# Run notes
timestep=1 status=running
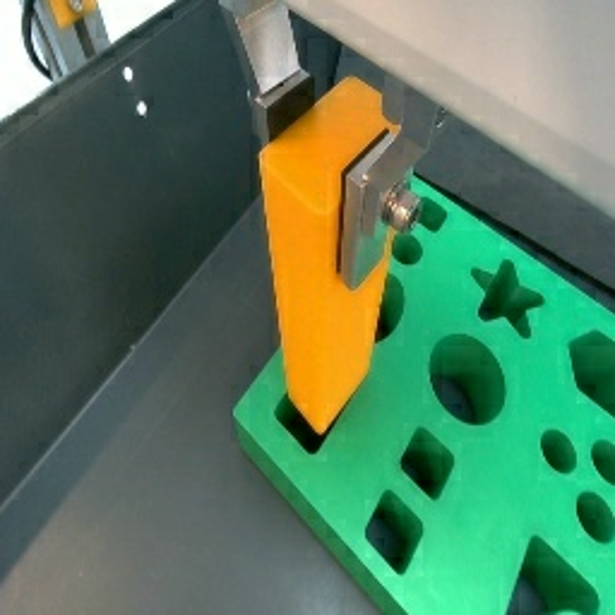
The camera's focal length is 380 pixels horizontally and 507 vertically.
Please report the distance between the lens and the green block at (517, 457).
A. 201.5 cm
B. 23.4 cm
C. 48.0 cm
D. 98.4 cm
B
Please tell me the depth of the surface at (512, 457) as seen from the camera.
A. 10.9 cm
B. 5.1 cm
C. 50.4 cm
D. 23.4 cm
D
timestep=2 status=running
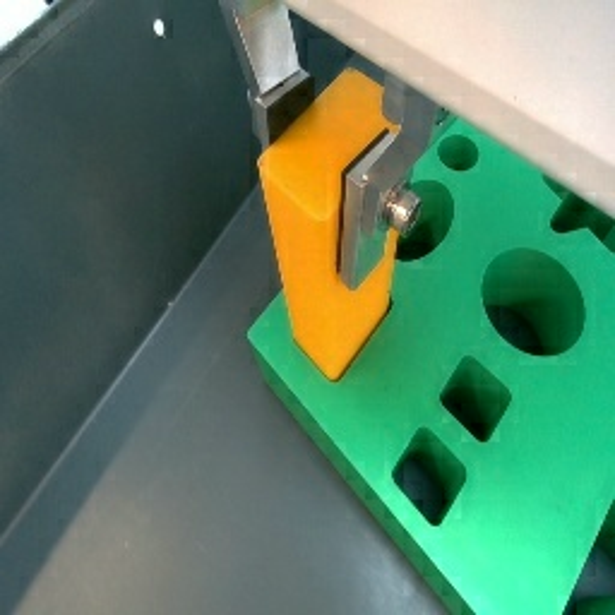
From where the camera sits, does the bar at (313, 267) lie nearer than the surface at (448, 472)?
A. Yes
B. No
A
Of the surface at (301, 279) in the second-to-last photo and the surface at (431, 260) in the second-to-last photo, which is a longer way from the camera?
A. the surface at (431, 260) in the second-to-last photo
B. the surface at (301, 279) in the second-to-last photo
A
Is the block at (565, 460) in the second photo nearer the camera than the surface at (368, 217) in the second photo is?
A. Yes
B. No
B
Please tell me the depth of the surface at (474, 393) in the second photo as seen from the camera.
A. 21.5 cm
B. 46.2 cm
A
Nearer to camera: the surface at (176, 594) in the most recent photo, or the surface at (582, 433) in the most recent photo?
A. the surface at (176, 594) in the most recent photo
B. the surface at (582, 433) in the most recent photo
B
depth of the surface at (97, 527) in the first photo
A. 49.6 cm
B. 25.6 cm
B
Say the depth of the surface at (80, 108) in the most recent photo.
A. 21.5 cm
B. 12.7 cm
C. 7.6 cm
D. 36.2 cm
A
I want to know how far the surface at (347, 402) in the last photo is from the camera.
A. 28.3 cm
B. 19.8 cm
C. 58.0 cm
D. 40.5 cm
B
